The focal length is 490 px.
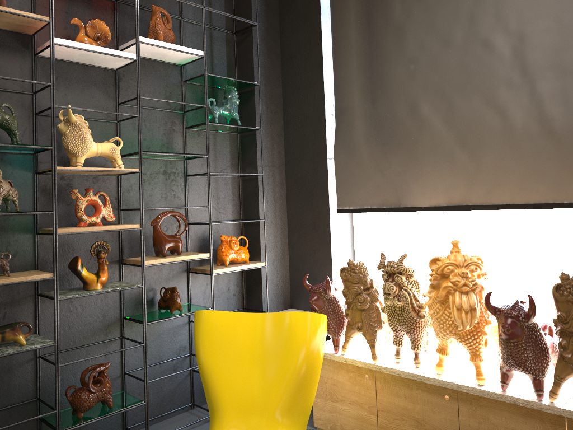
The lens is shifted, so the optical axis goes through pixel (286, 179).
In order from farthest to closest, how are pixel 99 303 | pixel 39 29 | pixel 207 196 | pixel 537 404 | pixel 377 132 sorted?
pixel 207 196
pixel 377 132
pixel 99 303
pixel 39 29
pixel 537 404

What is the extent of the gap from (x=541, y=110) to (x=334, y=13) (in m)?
1.64

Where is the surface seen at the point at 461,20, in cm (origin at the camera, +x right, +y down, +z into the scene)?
(104, -94, 294)

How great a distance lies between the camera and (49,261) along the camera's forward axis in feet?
9.17

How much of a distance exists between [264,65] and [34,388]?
8.63ft

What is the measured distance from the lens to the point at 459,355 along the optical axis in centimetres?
266

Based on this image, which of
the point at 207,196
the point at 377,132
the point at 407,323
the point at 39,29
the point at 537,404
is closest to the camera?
the point at 537,404

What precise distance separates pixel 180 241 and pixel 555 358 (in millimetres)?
2167

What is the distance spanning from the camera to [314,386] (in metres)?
2.25

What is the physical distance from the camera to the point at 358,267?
2.70 metres

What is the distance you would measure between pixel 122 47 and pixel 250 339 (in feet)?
6.54

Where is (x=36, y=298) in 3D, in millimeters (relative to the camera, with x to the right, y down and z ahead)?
(-1379, 655, 2725)

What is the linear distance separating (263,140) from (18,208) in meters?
1.79

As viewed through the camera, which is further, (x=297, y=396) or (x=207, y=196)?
(x=207, y=196)

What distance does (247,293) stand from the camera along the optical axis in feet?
12.5

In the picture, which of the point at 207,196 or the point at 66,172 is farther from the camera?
the point at 207,196

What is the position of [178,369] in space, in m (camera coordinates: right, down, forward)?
(-0.73, 1.29, 3.35)

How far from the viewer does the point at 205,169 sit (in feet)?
11.9

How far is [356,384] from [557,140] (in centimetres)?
168

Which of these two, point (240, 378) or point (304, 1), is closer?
point (240, 378)

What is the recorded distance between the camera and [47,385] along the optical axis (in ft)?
9.00

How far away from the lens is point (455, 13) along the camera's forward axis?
117 inches

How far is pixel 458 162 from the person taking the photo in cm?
293
